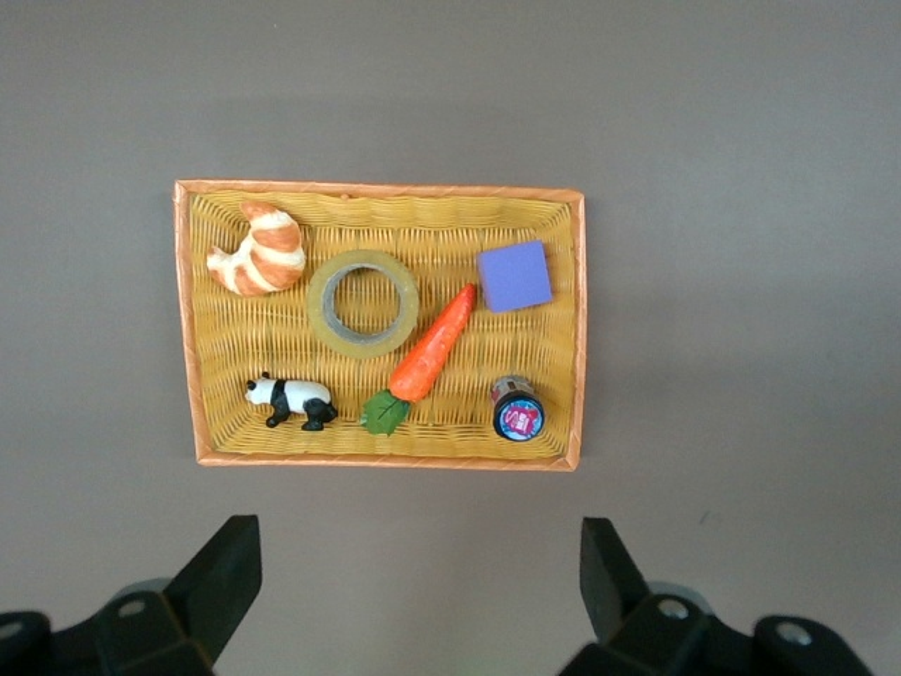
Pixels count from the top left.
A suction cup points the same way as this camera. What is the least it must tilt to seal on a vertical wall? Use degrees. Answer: about 82°
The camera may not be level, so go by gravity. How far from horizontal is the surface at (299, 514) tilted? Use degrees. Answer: about 0°
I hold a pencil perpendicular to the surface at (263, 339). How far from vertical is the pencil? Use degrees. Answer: about 6°
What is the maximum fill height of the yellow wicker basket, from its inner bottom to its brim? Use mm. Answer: about 65 mm
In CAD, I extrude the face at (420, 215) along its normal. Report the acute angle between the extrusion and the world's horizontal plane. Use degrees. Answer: about 27°
